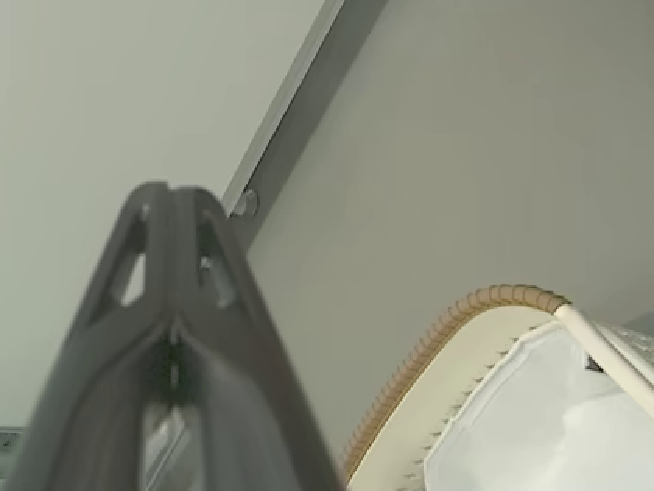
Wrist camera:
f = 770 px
Prompt: From this vantage point, how far off is the surface at 548,438 in centimeters?
Response: Depth: 52.0 cm.

Prompt: How far off is the surface at 408,225 from whoever took this picture in centimeters?
Response: Its depth is about 73.3 cm.

Prompt: What is the Euclidean distance between the surface at 400,217 and the surface at 147,74 in centimeters?
Response: Straight line: 27.3 cm.

Prompt: Is it more than 200 cm from the camera to the surface at 201,11?
Response: No.

